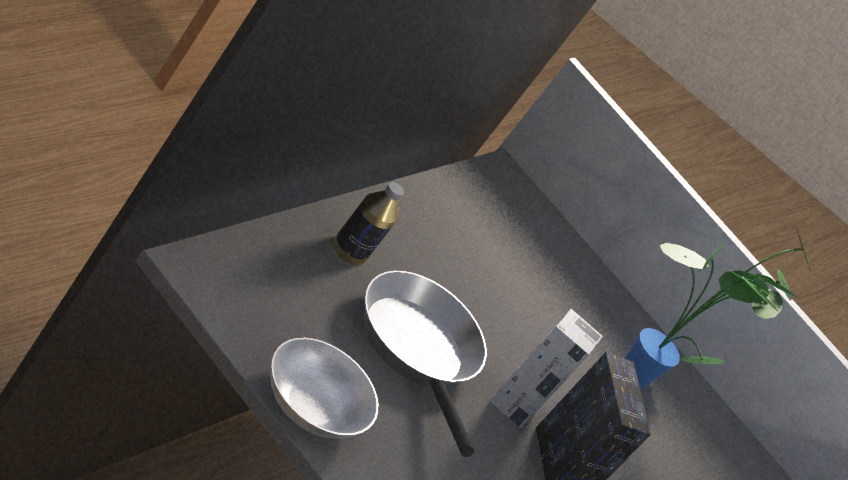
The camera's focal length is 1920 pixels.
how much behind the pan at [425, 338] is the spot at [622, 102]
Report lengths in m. 2.92 m
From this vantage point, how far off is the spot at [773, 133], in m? 6.47 m
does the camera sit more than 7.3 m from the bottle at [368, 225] No
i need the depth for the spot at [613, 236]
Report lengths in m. 3.75 m
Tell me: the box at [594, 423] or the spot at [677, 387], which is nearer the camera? The box at [594, 423]
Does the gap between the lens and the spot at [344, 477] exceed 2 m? Yes
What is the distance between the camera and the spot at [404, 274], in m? 3.33 m
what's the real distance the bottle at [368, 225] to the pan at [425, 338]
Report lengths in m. 0.22 m
